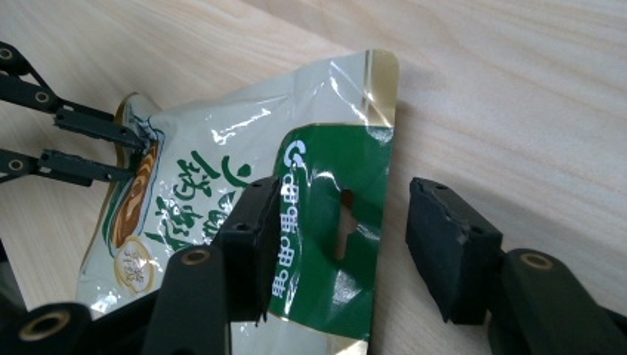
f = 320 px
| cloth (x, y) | can't see any cloth |
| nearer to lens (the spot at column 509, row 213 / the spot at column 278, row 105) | the spot at column 509, row 213 |
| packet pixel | column 222, row 178 |
